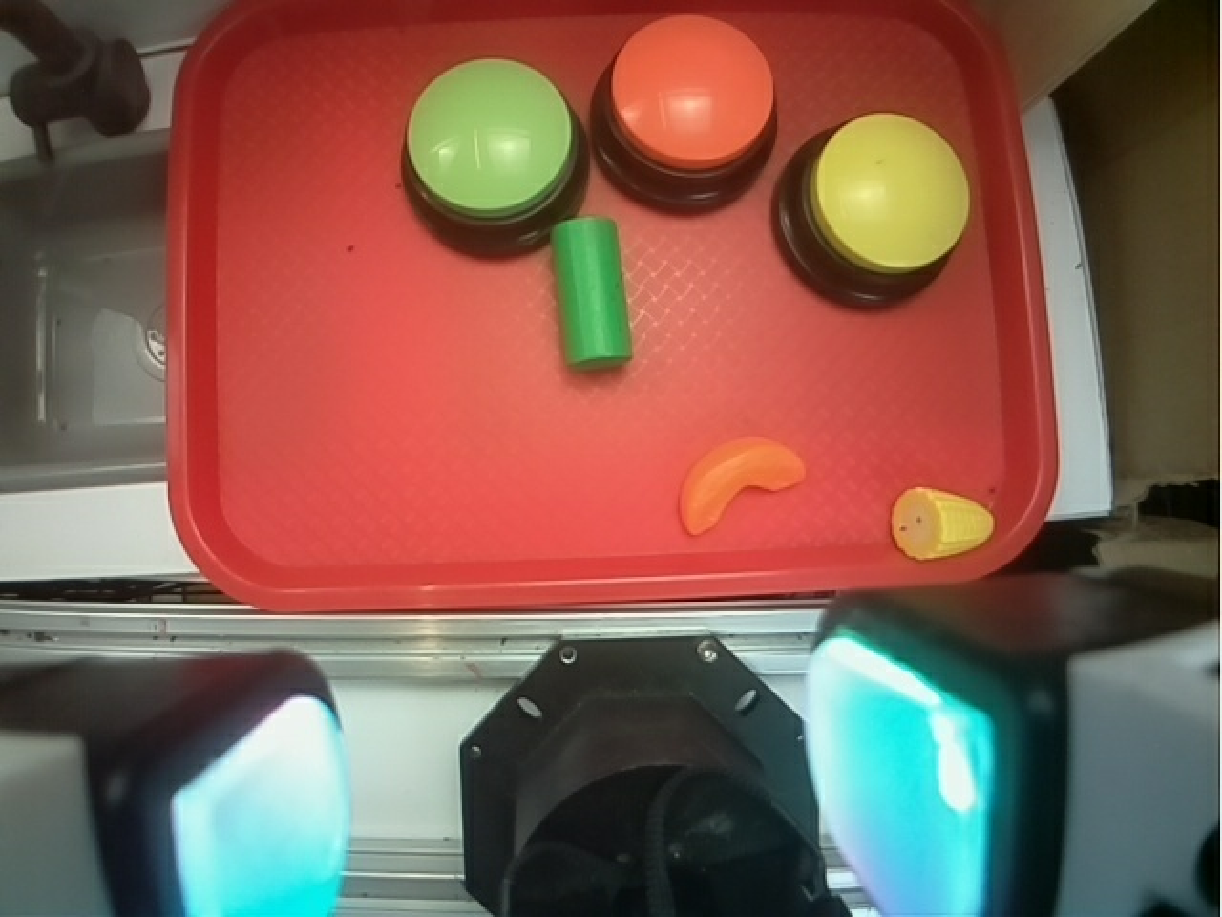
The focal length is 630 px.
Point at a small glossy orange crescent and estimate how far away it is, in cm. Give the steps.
Position in the image: (736, 482)
Opposite edges: (678, 507), (788, 449)
Size in the image = √((788 − 678)² + (507 − 449)²) = 124 px
Actual size ≈ 5.7 cm
Depth = focal length × actual size ÷ size in the image = 630 × 5.7 ÷ 124 = 29.0 cm
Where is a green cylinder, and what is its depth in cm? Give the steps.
Position in the image: (592, 291)
Opposite edges: (581, 218), (600, 366)
Size in the image = √((600 − 581)² + (366 − 218)²) = 149 px
Actual size ≈ 6.5 cm
Depth = focal length × actual size ÷ size in the image = 630 × 6.5 ÷ 149 = 27.5 cm
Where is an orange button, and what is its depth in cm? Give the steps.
Position in the image: (692, 96)
Opposite edges: (610, 94), (774, 94)
Size in the image = 774 − 610 = 164 px
Actual size ≈ 7.3 cm
Depth = focal length × actual size ÷ size in the image = 630 × 7.3 ÷ 164 = 28.0 cm
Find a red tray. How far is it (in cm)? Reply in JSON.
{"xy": [382, 459], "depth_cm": 29.1}
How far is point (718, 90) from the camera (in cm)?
26.5
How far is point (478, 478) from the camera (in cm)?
29.2
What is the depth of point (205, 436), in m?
0.283
